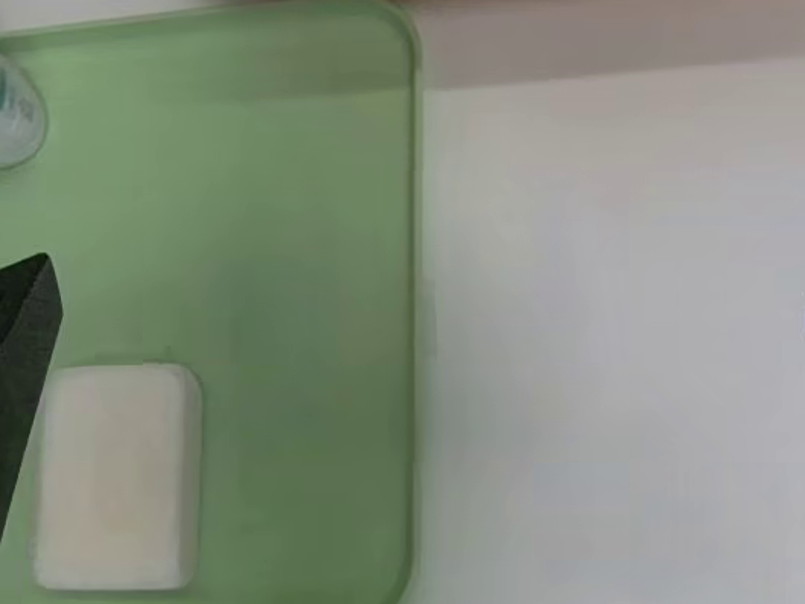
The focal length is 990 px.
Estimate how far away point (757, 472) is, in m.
0.35
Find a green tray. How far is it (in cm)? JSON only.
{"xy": [212, 201], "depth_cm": 42.5}
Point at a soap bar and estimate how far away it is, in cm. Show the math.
Location: (117, 478)
Opposite edges: (111, 589), (123, 366)
Apparent size = √((123 - 111)² + (589 - 366)²) = 223 px
Actual size ≈ 8.4 cm
Depth = focal length · actual size / apparent size = 990 · 8.4 / 223 = 37.3 cm
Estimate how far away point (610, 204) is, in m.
0.39
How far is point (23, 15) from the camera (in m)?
0.48
